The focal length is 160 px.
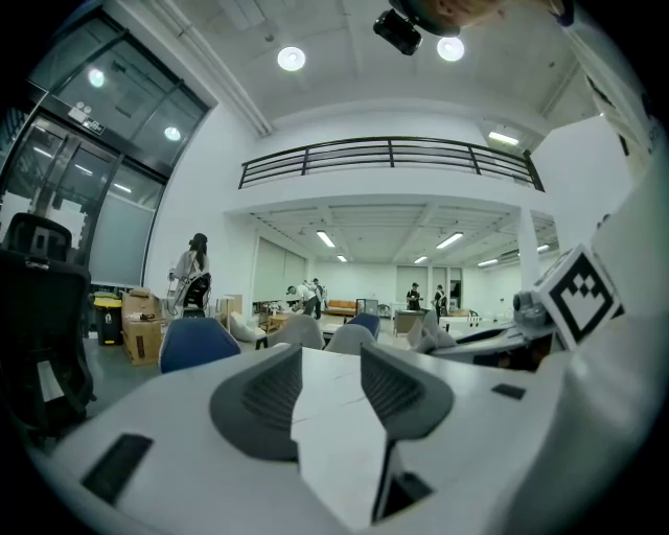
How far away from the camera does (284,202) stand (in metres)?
2.41

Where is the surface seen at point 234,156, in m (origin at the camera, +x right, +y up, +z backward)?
(-2.119, 2.435, -2.674)

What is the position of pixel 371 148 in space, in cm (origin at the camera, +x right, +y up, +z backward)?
(68.9, 207.4, -231.3)

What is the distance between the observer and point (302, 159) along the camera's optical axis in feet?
8.57

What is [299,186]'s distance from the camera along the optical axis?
2.33 meters

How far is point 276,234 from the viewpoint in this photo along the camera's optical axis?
4.45 metres

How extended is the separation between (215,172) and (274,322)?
3.67m

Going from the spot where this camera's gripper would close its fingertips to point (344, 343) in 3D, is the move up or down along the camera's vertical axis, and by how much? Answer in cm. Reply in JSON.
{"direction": "down", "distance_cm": 46.6}

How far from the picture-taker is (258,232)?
12.313ft

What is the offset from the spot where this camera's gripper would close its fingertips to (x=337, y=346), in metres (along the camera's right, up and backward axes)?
(0.026, -0.480, -0.886)

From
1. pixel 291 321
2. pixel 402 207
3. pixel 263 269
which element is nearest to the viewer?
pixel 291 321

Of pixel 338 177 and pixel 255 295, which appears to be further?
pixel 255 295

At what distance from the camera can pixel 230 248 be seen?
9.663 ft

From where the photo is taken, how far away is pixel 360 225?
3.58 metres

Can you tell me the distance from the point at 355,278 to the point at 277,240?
2.88m

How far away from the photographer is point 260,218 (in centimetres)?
360.9

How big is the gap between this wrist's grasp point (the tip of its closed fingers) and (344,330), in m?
1.07

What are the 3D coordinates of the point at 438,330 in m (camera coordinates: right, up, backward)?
(0.132, -0.078, -0.165)

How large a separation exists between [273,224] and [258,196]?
143.6 centimetres

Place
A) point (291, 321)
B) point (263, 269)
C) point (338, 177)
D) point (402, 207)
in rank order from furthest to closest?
point (263, 269), point (402, 207), point (338, 177), point (291, 321)

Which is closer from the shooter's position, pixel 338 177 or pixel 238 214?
pixel 338 177

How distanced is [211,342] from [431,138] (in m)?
3.87

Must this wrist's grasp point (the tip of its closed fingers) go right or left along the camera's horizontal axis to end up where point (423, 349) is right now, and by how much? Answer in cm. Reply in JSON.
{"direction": "right", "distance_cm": 9.3}

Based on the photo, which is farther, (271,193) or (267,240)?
(267,240)

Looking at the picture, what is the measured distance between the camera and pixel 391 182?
1.98 metres

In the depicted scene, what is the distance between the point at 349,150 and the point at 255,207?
77.60 inches

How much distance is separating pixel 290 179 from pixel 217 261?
80.82 inches
